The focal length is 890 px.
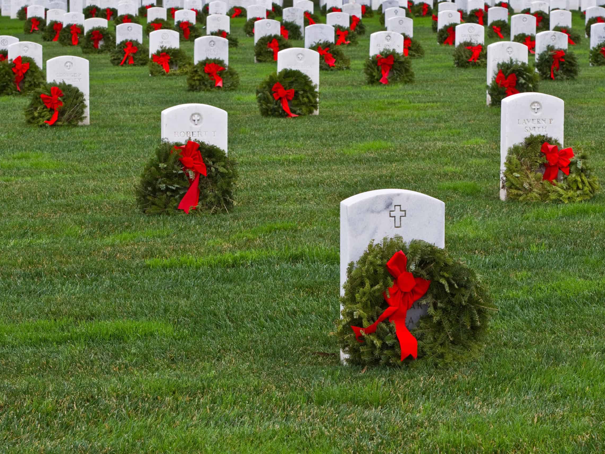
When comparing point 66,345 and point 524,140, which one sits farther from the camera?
point 524,140

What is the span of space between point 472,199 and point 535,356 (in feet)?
14.0

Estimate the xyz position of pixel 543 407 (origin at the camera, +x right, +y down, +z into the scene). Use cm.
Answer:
(108, 81, 400)

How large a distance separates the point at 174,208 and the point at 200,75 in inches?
371

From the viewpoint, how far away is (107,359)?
189 inches

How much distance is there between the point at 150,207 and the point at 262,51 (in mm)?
14941

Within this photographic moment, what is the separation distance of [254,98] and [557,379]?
12.6 m

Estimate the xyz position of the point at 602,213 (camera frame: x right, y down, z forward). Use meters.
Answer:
(2.70, -0.12, 8.04)

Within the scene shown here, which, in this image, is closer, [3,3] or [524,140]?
[524,140]

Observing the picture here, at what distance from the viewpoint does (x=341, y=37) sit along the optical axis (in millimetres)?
26240

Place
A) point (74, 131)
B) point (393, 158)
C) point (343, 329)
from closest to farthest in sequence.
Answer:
1. point (343, 329)
2. point (393, 158)
3. point (74, 131)

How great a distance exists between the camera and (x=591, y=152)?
437 inches

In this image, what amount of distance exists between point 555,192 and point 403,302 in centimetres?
448

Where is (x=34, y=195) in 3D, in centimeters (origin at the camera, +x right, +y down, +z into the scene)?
(-276, -32, 912)

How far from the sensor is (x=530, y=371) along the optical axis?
4.48 metres

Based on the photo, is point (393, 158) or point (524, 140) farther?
point (393, 158)

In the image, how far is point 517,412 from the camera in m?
3.94

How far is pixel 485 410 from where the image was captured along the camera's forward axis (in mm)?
3970

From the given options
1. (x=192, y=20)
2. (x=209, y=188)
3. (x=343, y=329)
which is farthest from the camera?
(x=192, y=20)

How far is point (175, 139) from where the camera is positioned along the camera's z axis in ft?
27.8

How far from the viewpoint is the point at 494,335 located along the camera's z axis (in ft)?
16.6

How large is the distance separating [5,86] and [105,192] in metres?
9.21

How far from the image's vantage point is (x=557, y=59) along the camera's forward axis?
1815 centimetres
